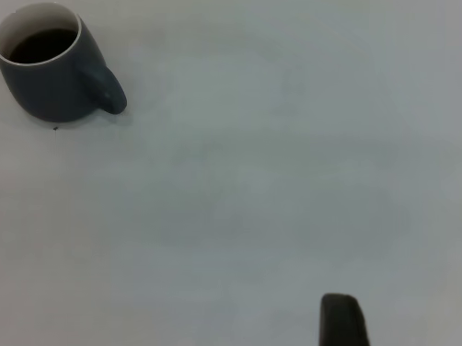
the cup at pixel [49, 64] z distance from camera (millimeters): 499
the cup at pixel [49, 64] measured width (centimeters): 9
